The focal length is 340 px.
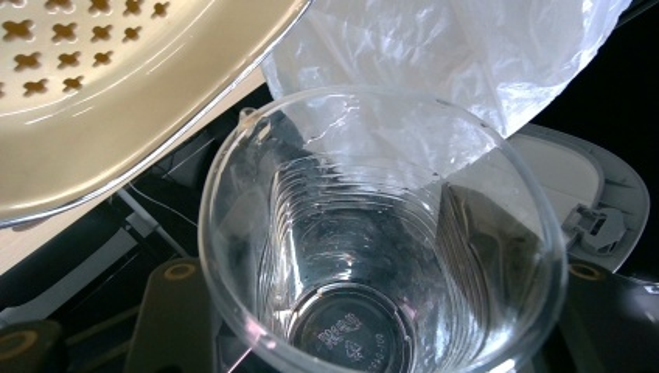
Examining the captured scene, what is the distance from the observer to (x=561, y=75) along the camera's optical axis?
0.321 m

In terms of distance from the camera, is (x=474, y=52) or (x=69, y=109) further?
(x=474, y=52)

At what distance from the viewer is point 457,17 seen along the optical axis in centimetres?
35.2

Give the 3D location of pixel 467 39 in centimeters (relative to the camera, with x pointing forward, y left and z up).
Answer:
(35.6, -14.6, 15.5)

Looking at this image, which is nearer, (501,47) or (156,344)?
(156,344)

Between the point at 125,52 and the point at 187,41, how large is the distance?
48mm

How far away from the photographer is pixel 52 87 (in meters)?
0.213

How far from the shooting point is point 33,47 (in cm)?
18.4

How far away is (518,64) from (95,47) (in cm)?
36.8

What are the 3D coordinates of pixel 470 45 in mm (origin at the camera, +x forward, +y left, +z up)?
(358, -150, 149)

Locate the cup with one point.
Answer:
[373, 257]

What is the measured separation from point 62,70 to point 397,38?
0.301 metres

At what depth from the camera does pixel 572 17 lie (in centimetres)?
28.1

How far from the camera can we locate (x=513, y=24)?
1.052 ft

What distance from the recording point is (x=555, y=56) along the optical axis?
0.314m

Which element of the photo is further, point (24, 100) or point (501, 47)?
point (501, 47)

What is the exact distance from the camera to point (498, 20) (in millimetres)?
330

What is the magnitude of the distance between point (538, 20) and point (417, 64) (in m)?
0.116
